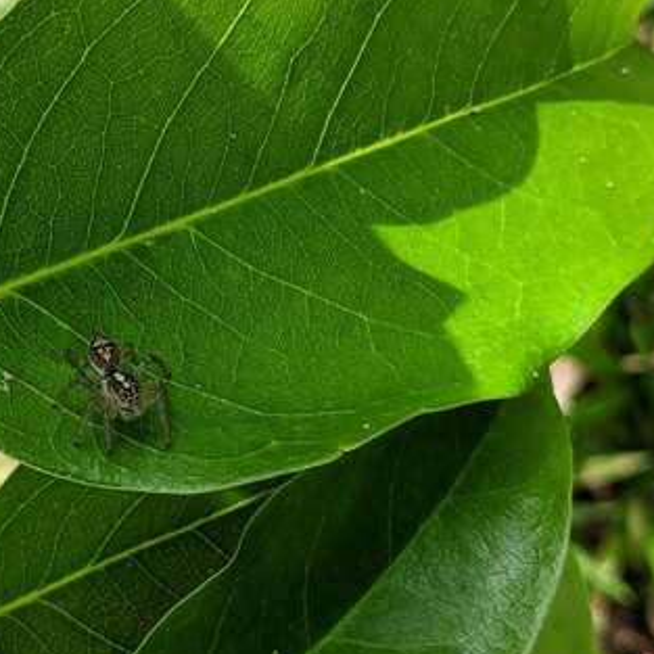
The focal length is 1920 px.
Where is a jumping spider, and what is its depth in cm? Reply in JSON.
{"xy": [122, 385], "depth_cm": 15.1}
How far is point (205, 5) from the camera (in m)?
0.15
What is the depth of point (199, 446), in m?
0.15
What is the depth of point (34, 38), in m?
0.15
